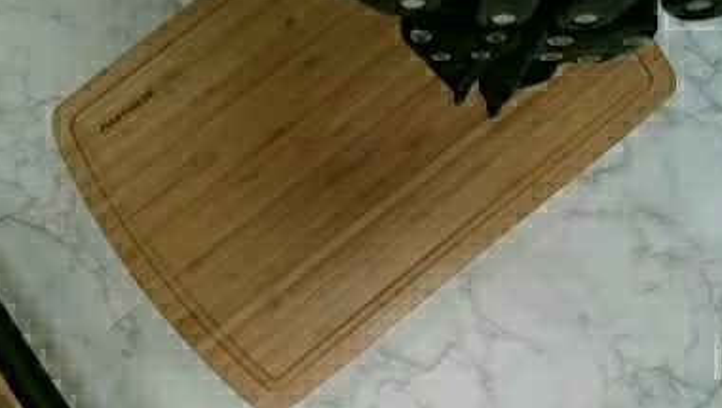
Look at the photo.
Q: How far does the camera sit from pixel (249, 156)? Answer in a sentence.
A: From the viewpoint of this photo, pixel (249, 156) is 45 cm away.
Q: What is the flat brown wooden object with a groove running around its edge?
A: A cutting board
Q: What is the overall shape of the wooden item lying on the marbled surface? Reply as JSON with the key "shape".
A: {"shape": "rounded rectangle"}
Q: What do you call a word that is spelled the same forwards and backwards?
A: A word that reads the same in both directions is called a palindrome.
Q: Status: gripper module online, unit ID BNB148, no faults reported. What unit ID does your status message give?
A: The unit ID is BNB148.
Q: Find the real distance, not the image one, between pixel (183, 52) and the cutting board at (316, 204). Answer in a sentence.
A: The estimated distance from the cutting board at (316, 204) to pixel (183, 52) is 16 cm.
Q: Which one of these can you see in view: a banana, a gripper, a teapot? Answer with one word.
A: Gripper
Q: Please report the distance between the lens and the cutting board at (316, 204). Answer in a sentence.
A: The range from the camera to the cutting board at (316, 204) is 44 cm.
